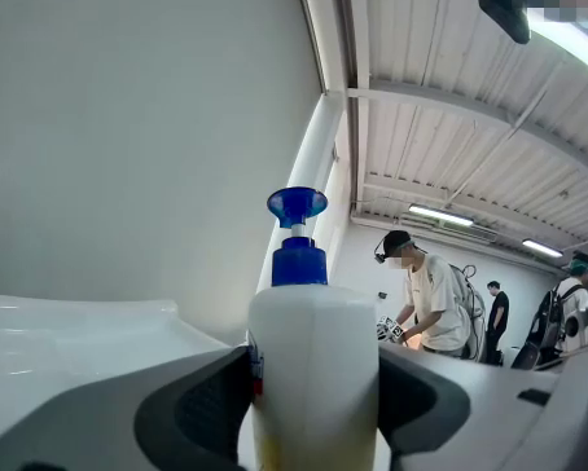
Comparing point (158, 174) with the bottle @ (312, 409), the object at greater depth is point (158, 174).
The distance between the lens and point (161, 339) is 32 cm.
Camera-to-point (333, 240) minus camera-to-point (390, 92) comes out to 150 cm.
